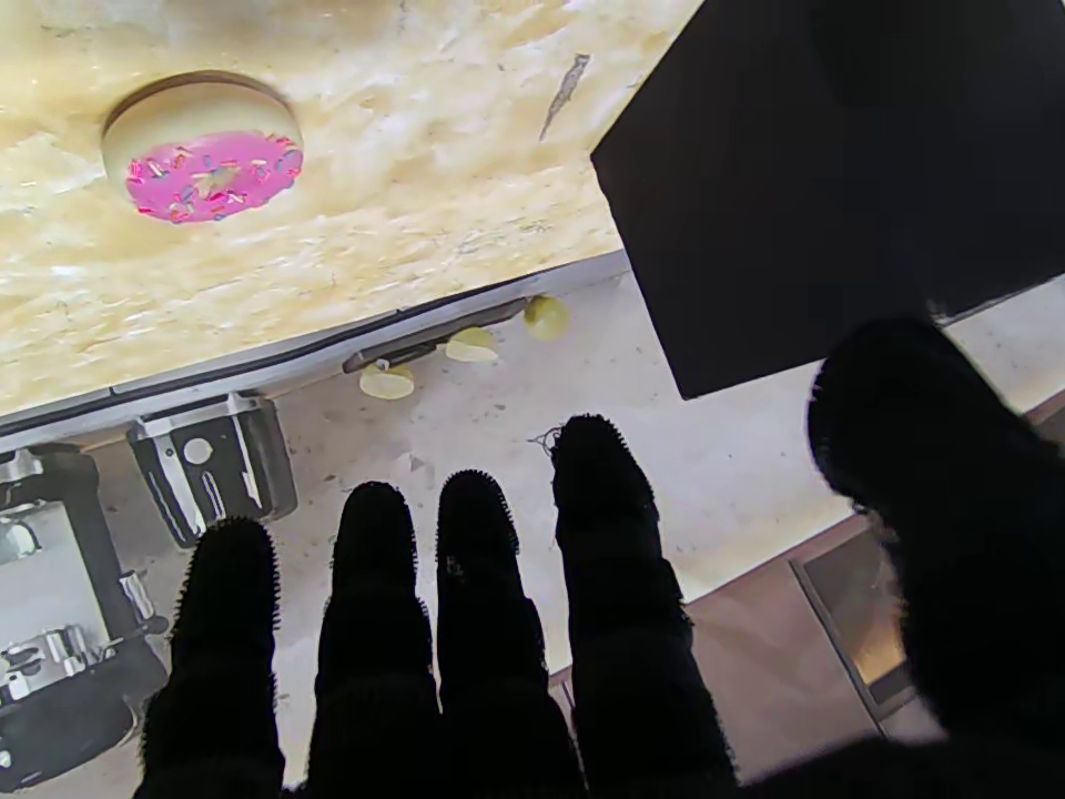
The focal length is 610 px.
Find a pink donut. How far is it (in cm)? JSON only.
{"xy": [206, 179], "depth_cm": 19.8}
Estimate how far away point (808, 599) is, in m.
0.535
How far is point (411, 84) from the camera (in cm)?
22.1
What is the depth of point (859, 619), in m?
0.541
